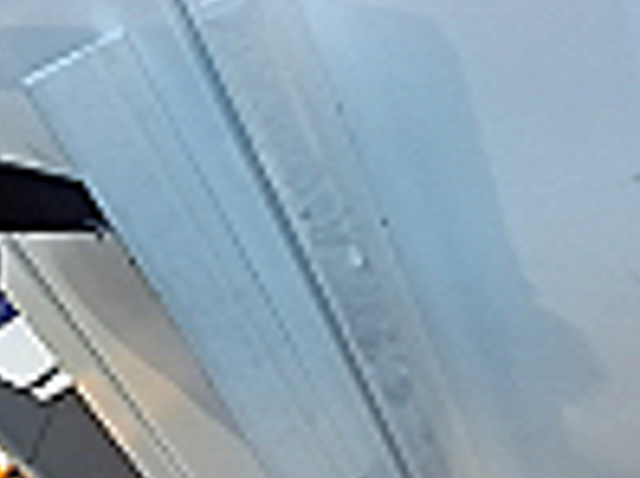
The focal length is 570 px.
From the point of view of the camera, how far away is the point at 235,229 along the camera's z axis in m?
0.195

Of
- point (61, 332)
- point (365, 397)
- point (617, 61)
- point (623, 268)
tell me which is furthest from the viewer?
point (61, 332)

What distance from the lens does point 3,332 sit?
1190 mm

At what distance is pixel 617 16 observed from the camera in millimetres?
96

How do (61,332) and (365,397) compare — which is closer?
(365,397)

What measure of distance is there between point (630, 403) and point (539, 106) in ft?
0.263

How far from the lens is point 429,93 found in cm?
12.6

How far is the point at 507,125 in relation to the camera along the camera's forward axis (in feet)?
0.392

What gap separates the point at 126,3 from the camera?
0.544 ft

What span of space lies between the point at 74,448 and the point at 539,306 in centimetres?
145.8

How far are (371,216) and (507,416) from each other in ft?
0.249

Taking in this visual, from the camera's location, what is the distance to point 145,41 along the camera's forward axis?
0.168 meters

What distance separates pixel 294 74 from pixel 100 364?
13.89 inches

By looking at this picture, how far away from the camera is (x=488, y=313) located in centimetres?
15.5

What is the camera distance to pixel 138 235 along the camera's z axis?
7.29 inches

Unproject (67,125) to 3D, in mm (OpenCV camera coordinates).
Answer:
(-76, -34, 168)

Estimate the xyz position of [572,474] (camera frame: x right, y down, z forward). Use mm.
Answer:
(76, 71, 171)

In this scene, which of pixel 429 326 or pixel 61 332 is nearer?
pixel 429 326

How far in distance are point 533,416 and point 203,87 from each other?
0.137 m

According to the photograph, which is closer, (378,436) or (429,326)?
(429,326)

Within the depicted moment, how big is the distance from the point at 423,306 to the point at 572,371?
4.3 centimetres

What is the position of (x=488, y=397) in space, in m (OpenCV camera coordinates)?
(0.052, 0.049, 0.175)

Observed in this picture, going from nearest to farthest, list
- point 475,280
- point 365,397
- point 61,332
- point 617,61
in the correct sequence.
1. point 617,61
2. point 475,280
3. point 365,397
4. point 61,332
